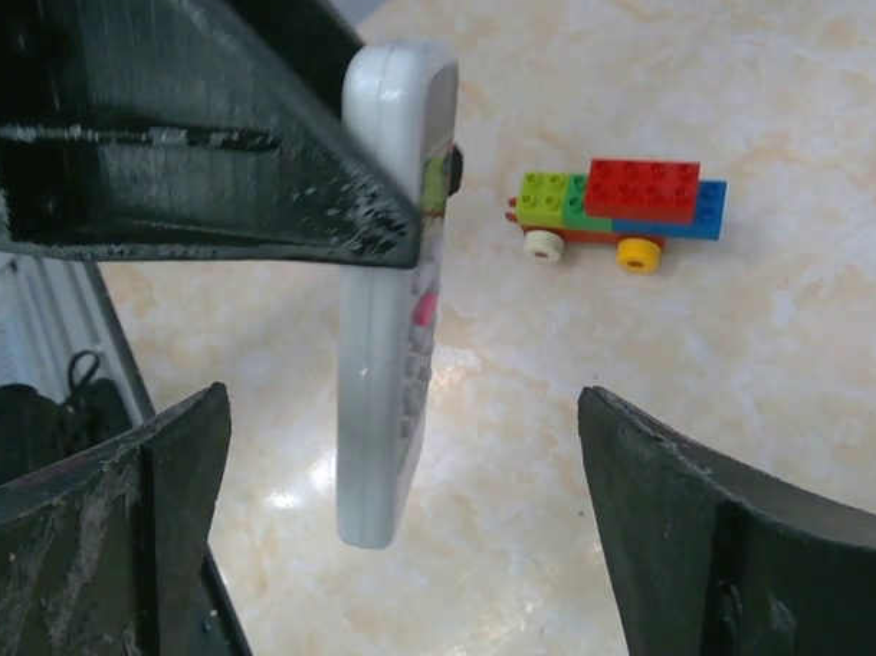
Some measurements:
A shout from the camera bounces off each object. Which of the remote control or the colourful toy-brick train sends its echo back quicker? The remote control
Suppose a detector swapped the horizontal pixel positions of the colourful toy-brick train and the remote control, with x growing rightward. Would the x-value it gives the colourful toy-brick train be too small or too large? Too small
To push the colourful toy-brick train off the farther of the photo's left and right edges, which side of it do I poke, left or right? Right
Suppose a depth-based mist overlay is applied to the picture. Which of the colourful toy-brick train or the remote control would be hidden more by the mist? The colourful toy-brick train
